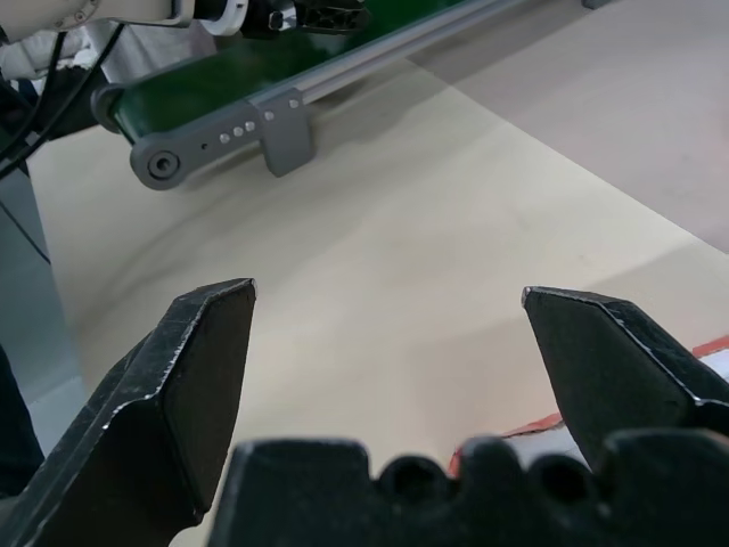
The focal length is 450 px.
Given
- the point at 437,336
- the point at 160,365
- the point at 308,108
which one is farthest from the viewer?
the point at 308,108

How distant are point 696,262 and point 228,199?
12.86 inches

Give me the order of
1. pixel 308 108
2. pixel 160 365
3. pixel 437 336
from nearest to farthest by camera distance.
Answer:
pixel 160 365
pixel 437 336
pixel 308 108

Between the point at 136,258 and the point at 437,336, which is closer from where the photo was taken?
the point at 437,336

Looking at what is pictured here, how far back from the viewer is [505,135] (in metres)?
0.381

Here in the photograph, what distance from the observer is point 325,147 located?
39.1 cm

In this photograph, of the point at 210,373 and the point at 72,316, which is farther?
the point at 72,316

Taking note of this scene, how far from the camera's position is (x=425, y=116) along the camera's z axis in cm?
40.9

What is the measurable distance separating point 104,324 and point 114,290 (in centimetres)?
2.8

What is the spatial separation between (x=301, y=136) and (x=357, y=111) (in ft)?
0.280

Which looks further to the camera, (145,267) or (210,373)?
(145,267)

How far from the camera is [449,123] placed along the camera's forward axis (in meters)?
0.400

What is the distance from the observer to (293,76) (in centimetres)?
34.6

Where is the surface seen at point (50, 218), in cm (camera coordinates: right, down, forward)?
(-25.0, -4.4, 36.1)

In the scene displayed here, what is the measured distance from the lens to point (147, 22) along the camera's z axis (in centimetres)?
29.9

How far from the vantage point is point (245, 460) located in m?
0.048

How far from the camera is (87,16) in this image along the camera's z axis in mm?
271

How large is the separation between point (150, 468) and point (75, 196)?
392mm

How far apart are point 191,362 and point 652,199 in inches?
13.71

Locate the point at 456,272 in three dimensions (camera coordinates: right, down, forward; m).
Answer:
(0.062, 0.000, 0.288)

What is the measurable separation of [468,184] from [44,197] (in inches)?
13.87

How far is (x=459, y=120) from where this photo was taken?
1.316 feet

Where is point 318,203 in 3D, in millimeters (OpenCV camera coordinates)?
(-31, -53, 347)
